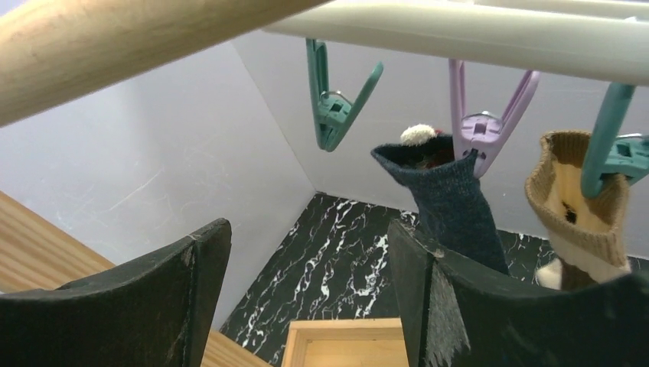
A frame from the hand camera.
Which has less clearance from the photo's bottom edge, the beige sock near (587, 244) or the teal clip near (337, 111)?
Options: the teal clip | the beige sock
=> the beige sock
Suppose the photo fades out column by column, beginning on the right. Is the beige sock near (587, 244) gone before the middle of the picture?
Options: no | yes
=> yes
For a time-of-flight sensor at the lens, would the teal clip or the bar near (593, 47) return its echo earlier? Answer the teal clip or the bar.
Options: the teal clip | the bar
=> the bar
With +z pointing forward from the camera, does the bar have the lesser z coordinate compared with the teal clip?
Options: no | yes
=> yes
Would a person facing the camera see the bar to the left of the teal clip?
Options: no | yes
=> yes
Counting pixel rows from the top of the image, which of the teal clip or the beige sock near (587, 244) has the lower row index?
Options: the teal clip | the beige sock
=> the teal clip
